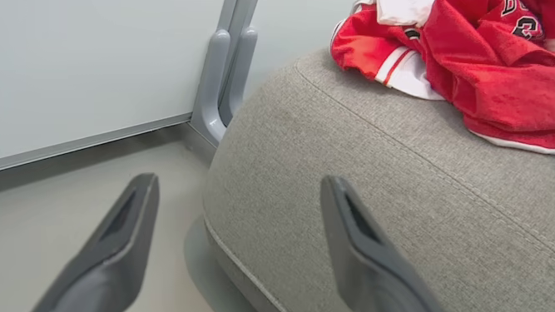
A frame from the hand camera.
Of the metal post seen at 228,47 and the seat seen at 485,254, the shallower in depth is the seat.
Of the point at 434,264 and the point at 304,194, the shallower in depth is the point at 434,264.
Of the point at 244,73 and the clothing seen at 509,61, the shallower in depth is the clothing seen at 509,61.
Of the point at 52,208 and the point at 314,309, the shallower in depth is the point at 314,309.
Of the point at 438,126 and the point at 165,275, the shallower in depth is the point at 438,126.
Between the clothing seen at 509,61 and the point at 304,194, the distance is 7.6 inches.
